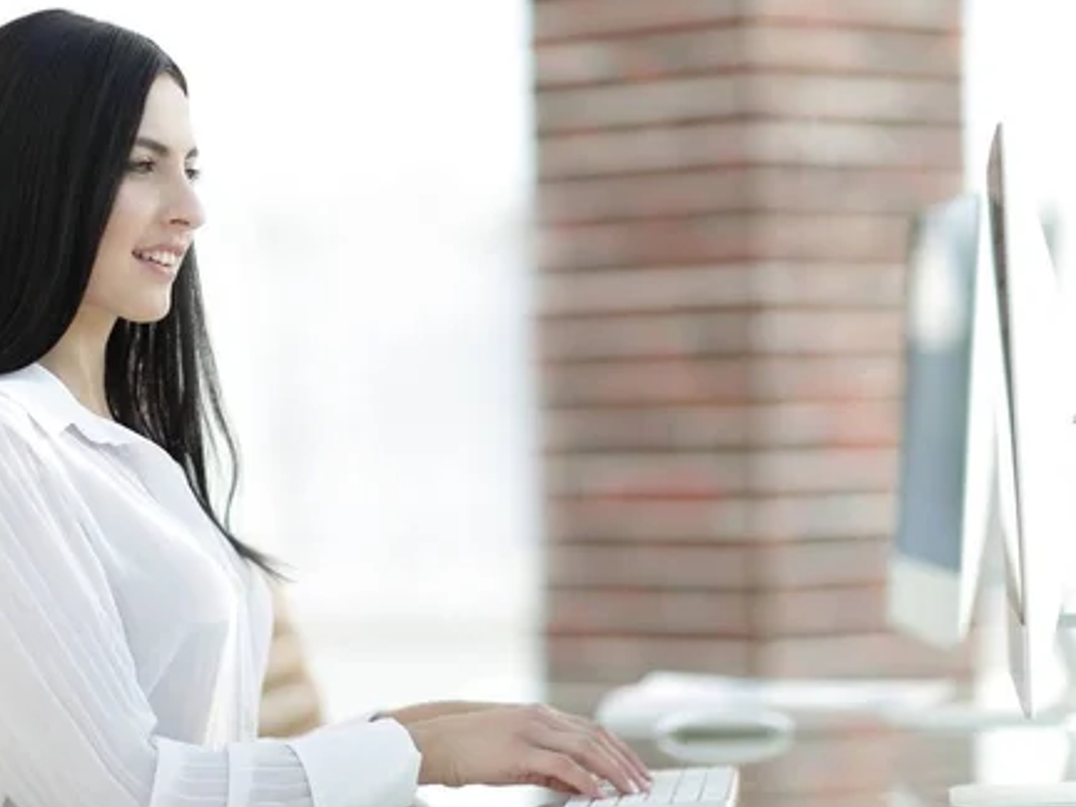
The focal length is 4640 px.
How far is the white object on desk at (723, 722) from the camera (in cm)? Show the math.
Opposite edges: (652, 727), (795, 722)
True size: about 11.5 cm
Size in the image = sqrt((795 - 652)^2 + (727 - 722)^2) = 143 px
Distance = focal length * true size / size in the image = 4640 * 11.5 / 143 = 373.1 cm
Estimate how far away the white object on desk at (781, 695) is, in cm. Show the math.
Opposite edges: (597, 715), (951, 681)
True size: about 30.1 cm
Size in the image = sqrt((951 - 597)^2 + (715 - 681)^2) = 356 px
Distance = focal length * true size / size in the image = 4640 * 30.1 / 356 = 392.3 cm
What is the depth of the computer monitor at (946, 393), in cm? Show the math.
Opposite edges: (961, 196), (932, 644)
True size: about 37.3 cm
Size in the image = sqrt((961 - 932)^2 + (644 - 196)^2) = 449 px
Distance = focal length * true size / size in the image = 4640 * 37.3 / 449 = 385.5 cm
